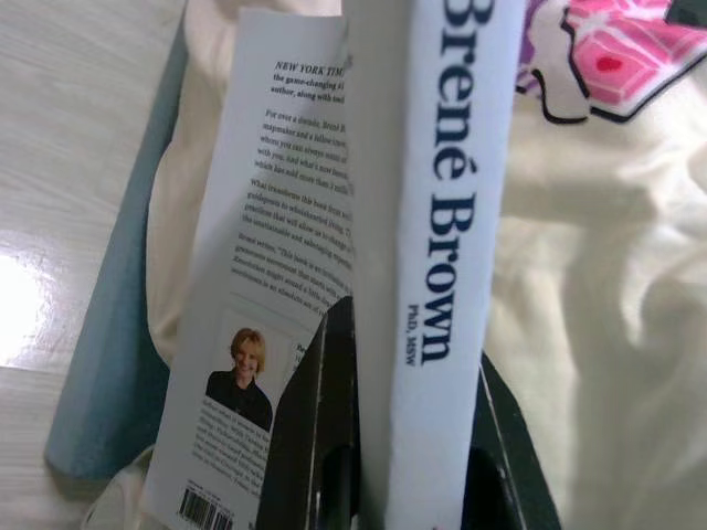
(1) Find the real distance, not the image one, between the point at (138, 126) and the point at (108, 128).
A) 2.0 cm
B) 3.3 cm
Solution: B
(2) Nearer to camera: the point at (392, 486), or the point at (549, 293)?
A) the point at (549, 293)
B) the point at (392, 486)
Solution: B
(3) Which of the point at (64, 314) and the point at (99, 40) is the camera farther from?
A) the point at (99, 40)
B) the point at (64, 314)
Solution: A
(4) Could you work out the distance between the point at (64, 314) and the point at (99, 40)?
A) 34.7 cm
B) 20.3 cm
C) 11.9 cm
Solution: A
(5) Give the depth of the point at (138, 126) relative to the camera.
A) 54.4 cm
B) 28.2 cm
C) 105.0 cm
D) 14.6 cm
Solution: A
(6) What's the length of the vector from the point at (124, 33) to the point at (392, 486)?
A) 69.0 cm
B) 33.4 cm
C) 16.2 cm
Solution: A
